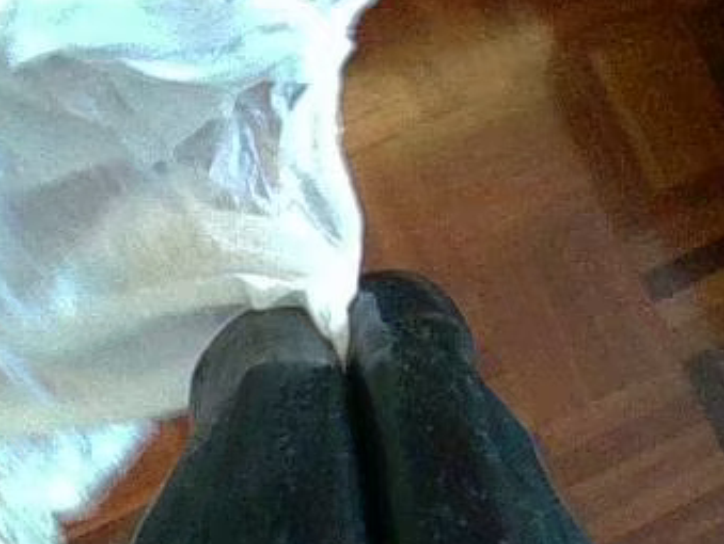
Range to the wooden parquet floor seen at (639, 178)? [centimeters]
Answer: ~76.4 cm
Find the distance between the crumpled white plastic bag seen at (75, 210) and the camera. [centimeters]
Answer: ~12.2 cm
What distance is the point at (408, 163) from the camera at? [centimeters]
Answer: ~72.3 cm
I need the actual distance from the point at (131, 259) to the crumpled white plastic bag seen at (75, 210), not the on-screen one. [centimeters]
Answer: ~1.2 cm
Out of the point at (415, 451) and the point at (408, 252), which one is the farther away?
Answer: the point at (408, 252)
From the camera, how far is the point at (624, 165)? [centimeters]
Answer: ~76.2 cm
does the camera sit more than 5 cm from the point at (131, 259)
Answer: yep
